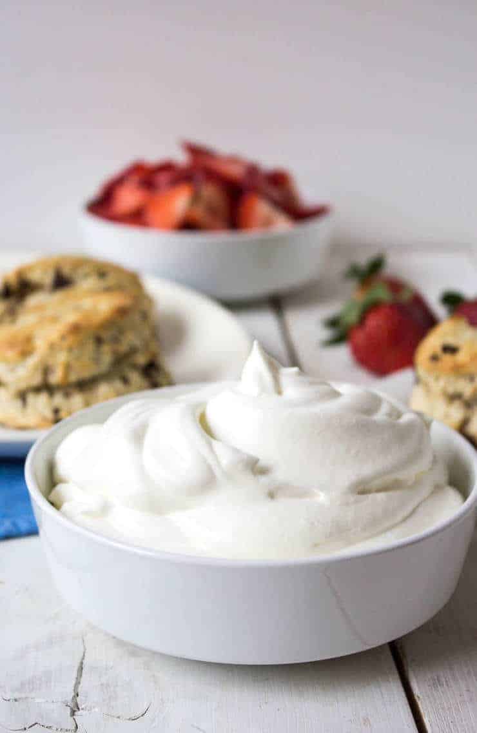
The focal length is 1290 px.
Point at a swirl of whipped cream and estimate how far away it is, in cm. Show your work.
Location: (255, 469)
Endpoints: (55, 472), (443, 466)
Size in pixels = sqrt((443 - 55)**2 + (472 - 466)**2) = 388 px
Physical size ~ 12.4 cm
Depth = focal length * physical size / size in pixels = 1290 * 12.4 / 388 = 41.2 cm
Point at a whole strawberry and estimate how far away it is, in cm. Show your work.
Location: (381, 324)
Endpoints: (371, 371), (380, 258)
Size in pixels = sqrt((380 - 371)**2 + (371 - 258)**2) = 113 px
Physical size ~ 5.5 cm
Depth = focal length * physical size / size in pixels = 1290 * 5.5 / 113 = 62.8 cm
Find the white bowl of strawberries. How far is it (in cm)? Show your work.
Location: (209, 224)
Endpoints: (84, 209), (327, 242)
Size in pixels = sqrt((327 - 84)**2 + (242 - 209)**2) = 245 px
Physical size ~ 13.2 cm
Depth = focal length * physical size / size in pixels = 1290 * 13.2 / 245 = 69.5 cm
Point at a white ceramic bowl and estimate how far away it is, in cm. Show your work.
Location: (214, 255)
Endpoints: (85, 246), (320, 262)
Size in pixels = sqrt((320 - 85)**2 + (262 - 246)**2) = 236 px
Physical size ~ 12.5 cm
Depth = focal length * physical size / size in pixels = 1290 * 12.5 / 236 = 68.3 cm
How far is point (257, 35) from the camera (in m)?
0.767
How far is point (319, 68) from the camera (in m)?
0.779
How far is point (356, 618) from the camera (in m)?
0.401
